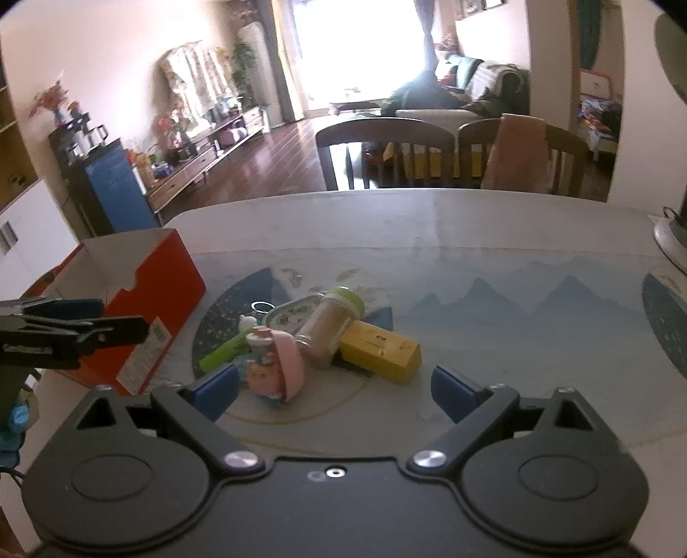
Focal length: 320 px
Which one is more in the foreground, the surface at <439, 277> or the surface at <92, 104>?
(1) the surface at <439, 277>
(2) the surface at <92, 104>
1
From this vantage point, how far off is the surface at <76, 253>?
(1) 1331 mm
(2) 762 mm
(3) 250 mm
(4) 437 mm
4
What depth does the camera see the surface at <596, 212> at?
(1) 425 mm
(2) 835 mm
1
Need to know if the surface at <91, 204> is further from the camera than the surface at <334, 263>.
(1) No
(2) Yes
2
